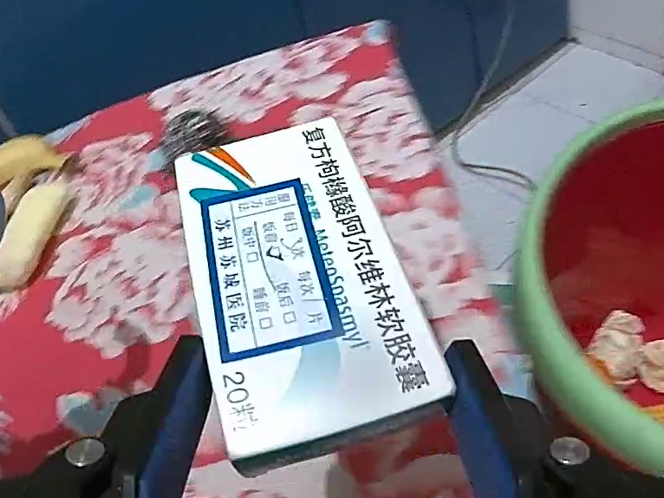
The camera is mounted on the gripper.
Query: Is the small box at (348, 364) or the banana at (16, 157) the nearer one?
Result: small box
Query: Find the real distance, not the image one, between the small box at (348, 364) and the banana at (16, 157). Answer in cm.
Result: 41.0
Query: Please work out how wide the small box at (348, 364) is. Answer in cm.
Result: 4.8
